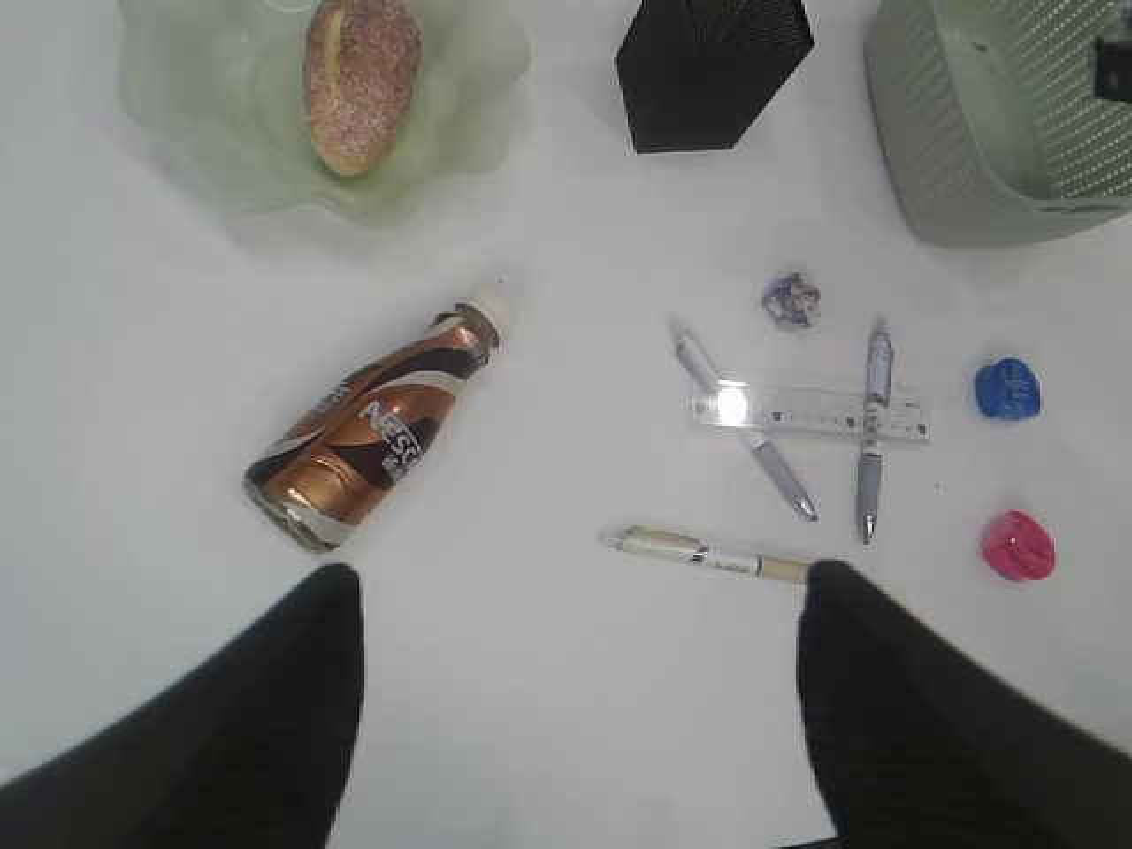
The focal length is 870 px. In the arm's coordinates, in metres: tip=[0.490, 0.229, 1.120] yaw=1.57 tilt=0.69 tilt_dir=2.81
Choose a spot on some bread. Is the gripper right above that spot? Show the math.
Bread: pixel (363, 43)
Where the gripper would land: (394, 635)
Error right in the picture: about -0.041 m
Error up in the picture: about 0.306 m
Picture right, in the arm's axes = (cos(yaw), sin(yaw)) = (cos(1.57), sin(1.57)) = (0.001, 1.000)
Picture up, in the arm's axes = (-sin(yaw), cos(yaw)) = (-1.000, 0.001)
Move = error right * picture right + error up * picture up = -0.041 * (0.001, 1.000) + 0.306 * (-1.000, 0.001) = (-0.306, -0.041) m
Target = tip + move = (0.490, 0.229) + (-0.306, -0.041) = (0.184, 0.188) m
Distance to move = sqrt((-0.306)^2 + (-0.041)^2) = 0.309 m
Lined up (within 0.02 m)? 0.309 >= 0.02, so no
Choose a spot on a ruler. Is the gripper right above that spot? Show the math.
Ruler: pixel (736, 405)
Where the gripper would land: (394, 635)
Error right in the picture: about 0.196 m
Error up in the picture: about 0.138 m
Picture right, in the arm's axes = (cos(yaw), sin(yaw)) = (cos(1.57), sin(1.57)) = (0.001, 1.000)
Picture up, in the arm's axes = (-sin(yaw), cos(yaw)) = (-1.000, 0.001)
Move = error right * picture right + error up * picture up = 0.196 * (0.001, 1.000) + 0.138 * (-1.000, 0.001) = (-0.138, 0.196) m
Target = tip + move = (0.490, 0.229) + (-0.138, 0.196) = (0.352, 0.425) m
Distance to move = sqrt((-0.138)^2 + 0.196^2) = 0.240 m
Lined up (within 0.02 m)? 0.240 >= 0.02, so no
